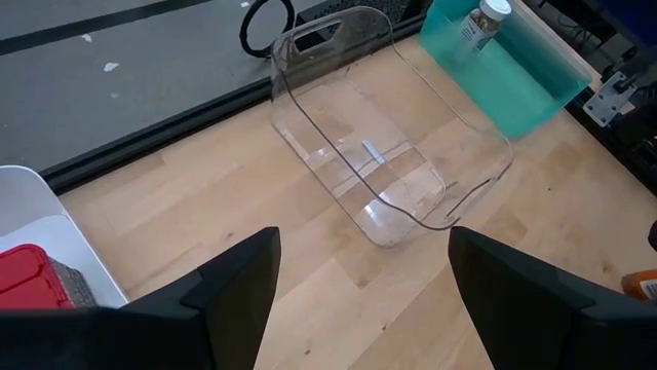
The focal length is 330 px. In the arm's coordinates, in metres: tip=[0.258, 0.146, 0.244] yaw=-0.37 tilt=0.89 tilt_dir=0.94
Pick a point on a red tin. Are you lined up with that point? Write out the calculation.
Red tin: at (31, 276)
Spot straight below the gripper: (264, 327)
Gap right in the picture ≈ -0.164 m
Gap up in the picture ≈ 0.018 m
Picture right, in the arm's axes = (cos(yaw), sin(yaw)) = (cos(-0.37), sin(-0.37)) = (0.932, -0.362)
Picture up, in the arm's axes = (-sin(yaw), cos(yaw)) = (0.362, 0.932)
Move = gap right * picture right + gap up * picture up = -0.164 * (0.932, -0.362) + 0.018 * (0.362, 0.932) = (-0.146, 0.076) m
New position = tip + move = (0.258, 0.146) + (-0.146, 0.076) = (0.112, 0.222) m
Length of the move = sqrt((-0.146)^2 + 0.076^2) = 0.165 m
Lined up (within 0.02 m)? 0.165 >= 0.02, so no
